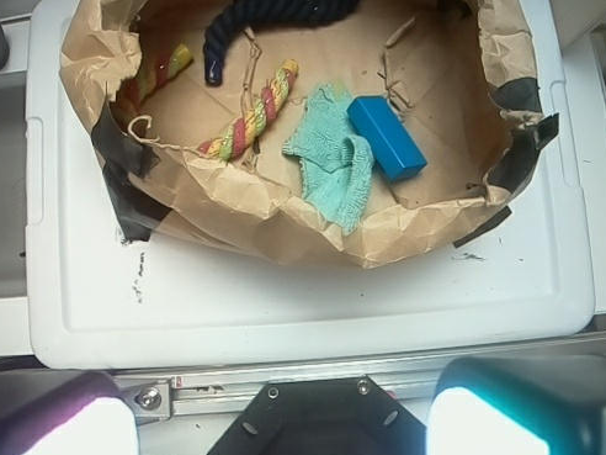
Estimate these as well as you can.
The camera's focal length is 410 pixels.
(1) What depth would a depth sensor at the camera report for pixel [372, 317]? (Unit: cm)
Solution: The camera's distance to pixel [372, 317] comes out to 29.2 centimetres.
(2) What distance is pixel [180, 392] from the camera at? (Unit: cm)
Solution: Relative to the camera, pixel [180, 392] sits at a depth of 27.2 centimetres.
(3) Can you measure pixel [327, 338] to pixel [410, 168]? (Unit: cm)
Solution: The segment joining pixel [327, 338] and pixel [410, 168] has a length of 13.0 centimetres.
